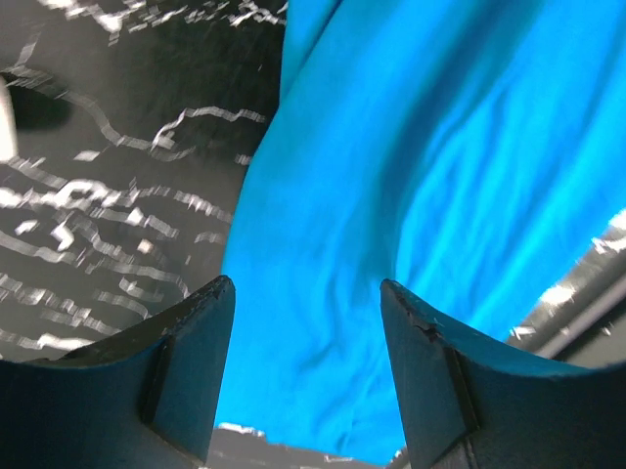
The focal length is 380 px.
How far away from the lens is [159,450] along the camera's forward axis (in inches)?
3.01

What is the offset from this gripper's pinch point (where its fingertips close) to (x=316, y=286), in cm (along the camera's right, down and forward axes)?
(0.3, 1.0, 8.1)

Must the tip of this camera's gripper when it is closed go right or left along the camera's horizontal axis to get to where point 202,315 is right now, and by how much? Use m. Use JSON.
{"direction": "left", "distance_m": 0.028}

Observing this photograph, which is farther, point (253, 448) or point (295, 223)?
point (253, 448)

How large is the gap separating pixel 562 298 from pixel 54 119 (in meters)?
0.304

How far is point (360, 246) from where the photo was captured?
8.39 inches

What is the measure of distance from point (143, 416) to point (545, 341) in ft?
0.918

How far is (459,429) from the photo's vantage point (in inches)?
2.93

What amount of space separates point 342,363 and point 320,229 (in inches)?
4.75

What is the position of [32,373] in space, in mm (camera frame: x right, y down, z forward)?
(-32, 15, 42)

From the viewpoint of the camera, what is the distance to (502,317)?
0.243 metres

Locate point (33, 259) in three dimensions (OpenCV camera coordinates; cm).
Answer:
(-17.4, 1.3, 23.4)

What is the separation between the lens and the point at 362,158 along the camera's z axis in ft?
0.593

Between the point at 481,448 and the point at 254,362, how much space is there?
0.229 meters

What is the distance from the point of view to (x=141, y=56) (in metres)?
0.162

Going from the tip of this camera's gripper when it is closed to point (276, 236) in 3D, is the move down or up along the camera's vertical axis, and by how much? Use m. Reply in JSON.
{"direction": "up", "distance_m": 0.020}

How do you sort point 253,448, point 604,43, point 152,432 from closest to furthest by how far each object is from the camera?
1. point 152,432
2. point 604,43
3. point 253,448

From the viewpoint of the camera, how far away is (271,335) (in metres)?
0.258

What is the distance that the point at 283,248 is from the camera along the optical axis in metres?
0.214

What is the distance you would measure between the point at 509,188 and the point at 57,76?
0.218 metres

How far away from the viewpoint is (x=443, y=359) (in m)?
0.083

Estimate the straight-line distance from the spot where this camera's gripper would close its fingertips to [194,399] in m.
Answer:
0.063

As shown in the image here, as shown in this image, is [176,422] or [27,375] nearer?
[27,375]

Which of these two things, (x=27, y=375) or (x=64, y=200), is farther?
(x=64, y=200)

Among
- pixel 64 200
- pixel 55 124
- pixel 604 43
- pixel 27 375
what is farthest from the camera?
pixel 64 200

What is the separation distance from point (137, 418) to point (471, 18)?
17.1 centimetres

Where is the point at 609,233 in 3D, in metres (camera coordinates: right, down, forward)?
(0.164, -0.003, 0.209)
